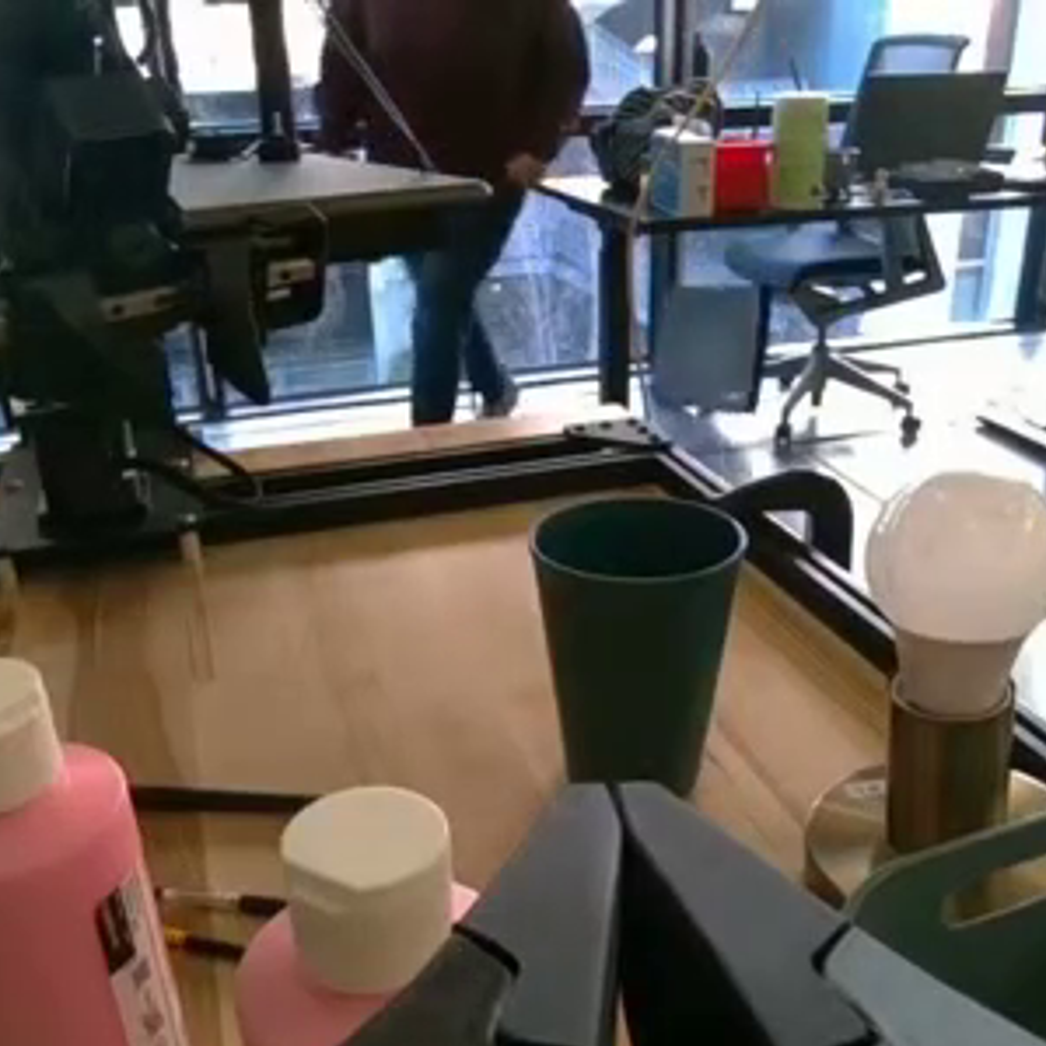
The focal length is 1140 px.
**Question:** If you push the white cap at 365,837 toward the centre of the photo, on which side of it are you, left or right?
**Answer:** Left

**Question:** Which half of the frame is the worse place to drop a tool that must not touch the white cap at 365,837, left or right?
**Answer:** Left

